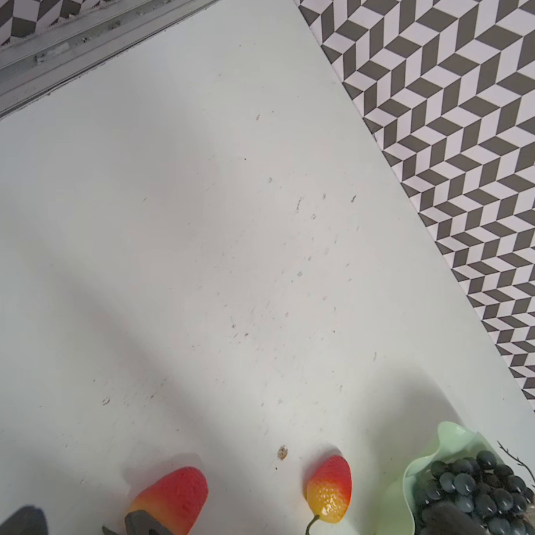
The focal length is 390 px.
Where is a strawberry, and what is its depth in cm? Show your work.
Pixel: (331, 483)
Edge pixels: (305, 496), (351, 494)
Apparent size = √((351 − 305)² + (496 − 494)²) = 46 px
Actual size ≈ 4.0 cm
Depth = focal length × actual size / apparent size = 390 × 4.0 / 46 = 33.9 cm
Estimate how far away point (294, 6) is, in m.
0.484
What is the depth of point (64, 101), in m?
0.301
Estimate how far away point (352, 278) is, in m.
0.439
